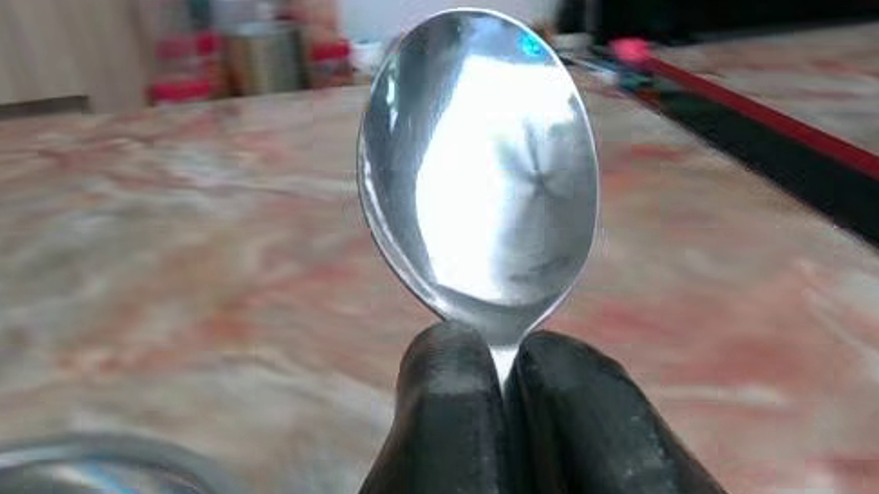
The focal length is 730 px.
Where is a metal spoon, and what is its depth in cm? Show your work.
Location: (482, 172)
Edge pixels: (376, 72), (583, 264)
Size in the image = √((583 - 376)² + (264 - 72)²) = 282 px
True size ≈ 4.6 cm
Depth = focal length · true size / size in the image = 730 · 4.6 / 282 = 11.9 cm
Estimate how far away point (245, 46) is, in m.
1.144
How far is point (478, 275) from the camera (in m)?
0.115
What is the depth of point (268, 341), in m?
0.366
